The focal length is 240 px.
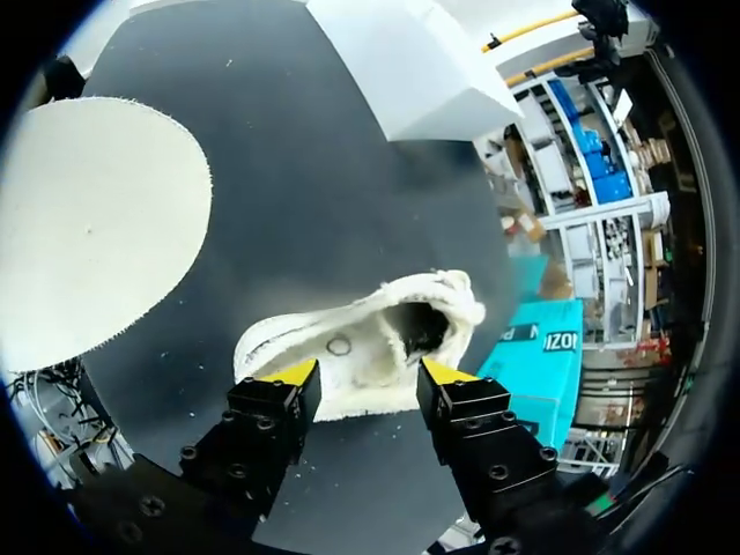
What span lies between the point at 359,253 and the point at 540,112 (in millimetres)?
2133

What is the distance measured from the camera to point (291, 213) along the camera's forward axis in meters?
0.21

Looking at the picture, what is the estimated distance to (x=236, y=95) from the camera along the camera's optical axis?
17.6 cm

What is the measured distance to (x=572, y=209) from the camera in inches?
59.59

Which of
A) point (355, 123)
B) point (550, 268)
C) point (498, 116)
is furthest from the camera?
point (550, 268)

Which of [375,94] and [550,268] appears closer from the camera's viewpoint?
[375,94]

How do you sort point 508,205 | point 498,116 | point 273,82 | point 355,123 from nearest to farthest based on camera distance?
point 273,82
point 355,123
point 498,116
point 508,205

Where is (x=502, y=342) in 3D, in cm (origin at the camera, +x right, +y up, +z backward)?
(24.5, -12.7, -39.9)

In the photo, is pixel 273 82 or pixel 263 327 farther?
pixel 273 82

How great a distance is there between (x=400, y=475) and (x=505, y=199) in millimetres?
1759

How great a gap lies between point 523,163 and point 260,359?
8.827 feet

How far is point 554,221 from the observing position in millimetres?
1613

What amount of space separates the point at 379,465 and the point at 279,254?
266mm

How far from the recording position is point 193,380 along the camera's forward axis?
14.0 cm

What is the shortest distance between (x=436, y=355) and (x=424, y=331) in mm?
28

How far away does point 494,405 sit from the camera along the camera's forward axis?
7.1 cm

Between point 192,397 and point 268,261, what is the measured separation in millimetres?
134

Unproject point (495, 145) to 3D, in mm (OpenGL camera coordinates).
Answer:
(1197, 1256, -1903)

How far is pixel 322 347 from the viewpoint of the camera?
19.6 centimetres

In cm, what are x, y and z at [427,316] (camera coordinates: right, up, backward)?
(4.9, -3.6, -21.0)

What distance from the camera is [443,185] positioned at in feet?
1.17

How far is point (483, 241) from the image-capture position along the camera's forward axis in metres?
0.41

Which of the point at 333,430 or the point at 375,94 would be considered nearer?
the point at 333,430
